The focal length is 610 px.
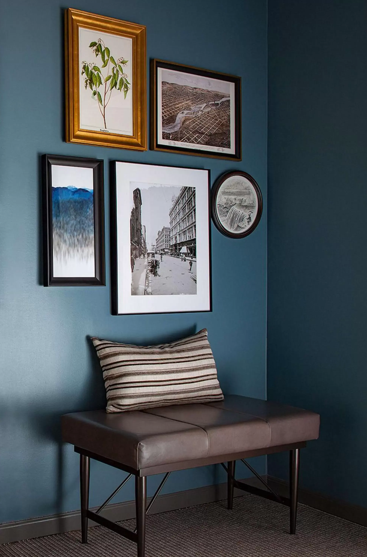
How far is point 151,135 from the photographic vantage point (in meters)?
3.35

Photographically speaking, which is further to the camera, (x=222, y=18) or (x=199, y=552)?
(x=222, y=18)

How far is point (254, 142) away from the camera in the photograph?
3.77 m

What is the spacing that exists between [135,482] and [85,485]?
28cm

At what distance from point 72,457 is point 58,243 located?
3.53ft

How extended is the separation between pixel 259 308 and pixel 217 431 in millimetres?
1272

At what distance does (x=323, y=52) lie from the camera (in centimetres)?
341

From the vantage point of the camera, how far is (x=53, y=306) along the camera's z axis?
304 centimetres

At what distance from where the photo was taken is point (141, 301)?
329cm

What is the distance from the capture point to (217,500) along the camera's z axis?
3.53 metres

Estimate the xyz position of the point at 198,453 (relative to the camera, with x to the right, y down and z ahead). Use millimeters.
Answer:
(63, 728, 2559)

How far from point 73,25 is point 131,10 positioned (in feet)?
1.31

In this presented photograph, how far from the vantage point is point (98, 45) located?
3.15 meters

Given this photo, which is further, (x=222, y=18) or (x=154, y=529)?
(x=222, y=18)

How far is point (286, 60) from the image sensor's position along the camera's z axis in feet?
12.0

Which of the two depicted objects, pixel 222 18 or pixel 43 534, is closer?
pixel 43 534

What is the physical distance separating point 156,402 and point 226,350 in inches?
30.5

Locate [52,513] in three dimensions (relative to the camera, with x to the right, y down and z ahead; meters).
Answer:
(-0.65, 1.16, 3.02)

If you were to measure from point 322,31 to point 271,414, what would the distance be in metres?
2.11

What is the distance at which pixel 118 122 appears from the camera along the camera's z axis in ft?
10.5

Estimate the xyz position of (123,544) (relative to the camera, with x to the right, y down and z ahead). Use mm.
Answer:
(-286, 1275, 2943)
